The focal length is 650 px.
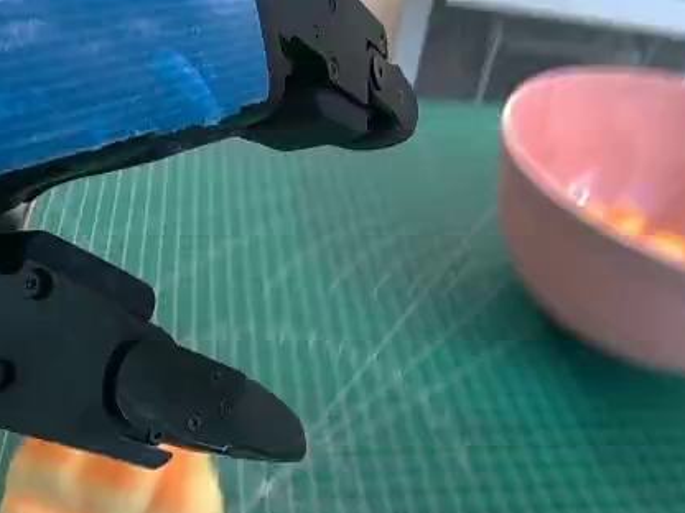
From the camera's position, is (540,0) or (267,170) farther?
(540,0)

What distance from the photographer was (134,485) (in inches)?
7.48

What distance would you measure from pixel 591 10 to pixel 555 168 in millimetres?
594

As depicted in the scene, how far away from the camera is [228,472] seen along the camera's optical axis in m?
0.258

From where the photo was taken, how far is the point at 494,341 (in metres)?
0.347

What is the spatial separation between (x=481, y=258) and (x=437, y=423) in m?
0.136

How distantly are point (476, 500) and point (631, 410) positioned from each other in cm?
10.4

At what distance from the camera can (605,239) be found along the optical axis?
0.846ft

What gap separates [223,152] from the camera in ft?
1.486

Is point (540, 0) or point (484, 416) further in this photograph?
point (540, 0)

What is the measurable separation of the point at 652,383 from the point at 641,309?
0.094 m

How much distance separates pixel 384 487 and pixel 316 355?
76mm

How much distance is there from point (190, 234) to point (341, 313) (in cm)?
10.4

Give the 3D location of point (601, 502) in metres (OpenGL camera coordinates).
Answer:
(0.110, -0.105, -0.278)

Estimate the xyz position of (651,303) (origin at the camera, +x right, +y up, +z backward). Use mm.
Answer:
(120, -19, -261)

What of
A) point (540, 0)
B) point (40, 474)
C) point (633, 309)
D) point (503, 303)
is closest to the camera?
point (40, 474)

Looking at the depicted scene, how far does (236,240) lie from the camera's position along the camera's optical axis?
0.377 metres

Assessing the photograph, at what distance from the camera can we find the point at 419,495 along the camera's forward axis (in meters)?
0.265

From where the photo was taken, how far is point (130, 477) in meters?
0.191

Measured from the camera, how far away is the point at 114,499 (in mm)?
187

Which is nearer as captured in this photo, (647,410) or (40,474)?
(40,474)

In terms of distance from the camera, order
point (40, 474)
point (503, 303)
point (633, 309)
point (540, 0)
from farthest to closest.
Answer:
1. point (540, 0)
2. point (503, 303)
3. point (633, 309)
4. point (40, 474)

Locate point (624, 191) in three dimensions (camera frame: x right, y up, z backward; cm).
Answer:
(16.6, 3.8, -39.9)
